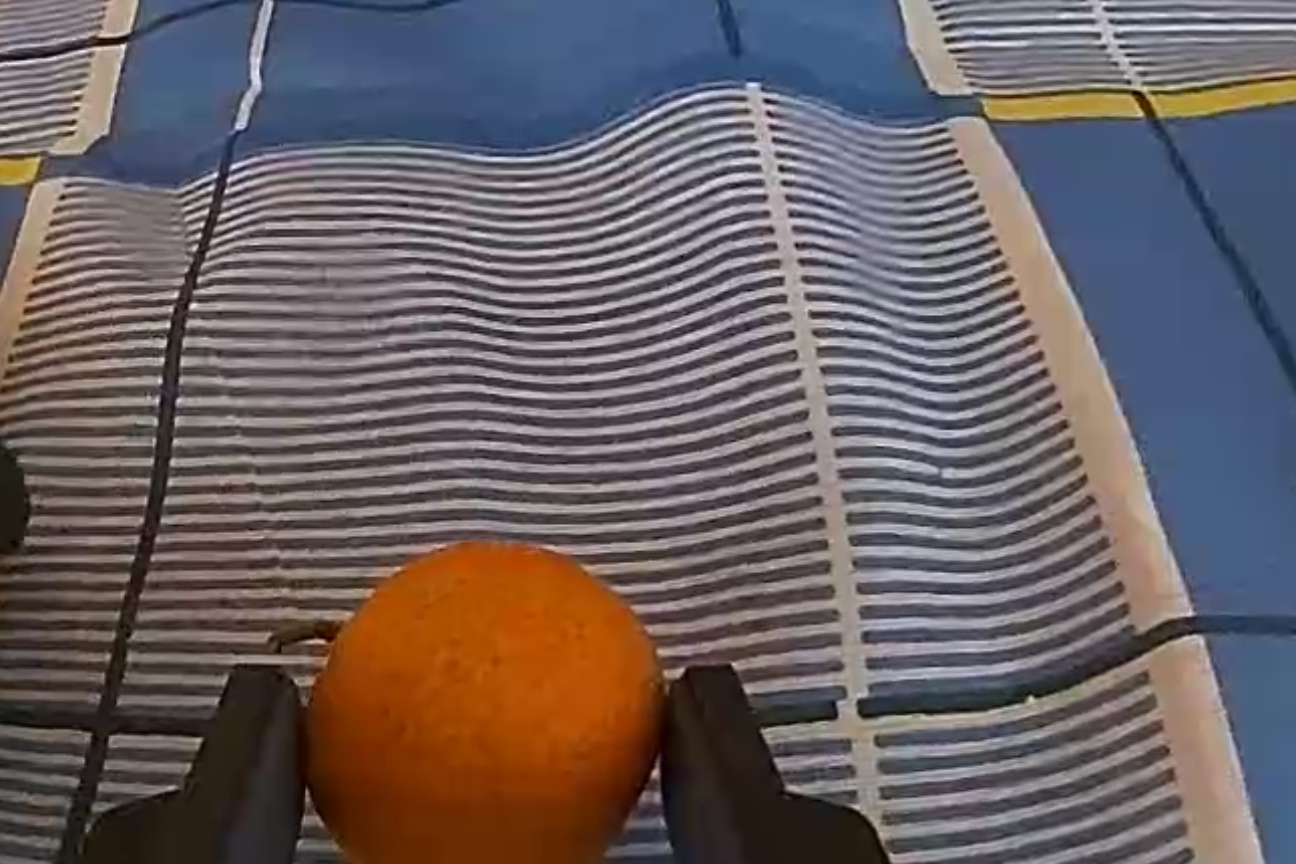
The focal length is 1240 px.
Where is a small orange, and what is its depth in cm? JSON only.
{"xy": [489, 702], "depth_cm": 11.1}
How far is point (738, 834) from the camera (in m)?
0.092
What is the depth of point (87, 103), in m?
0.242
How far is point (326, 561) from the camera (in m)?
0.164
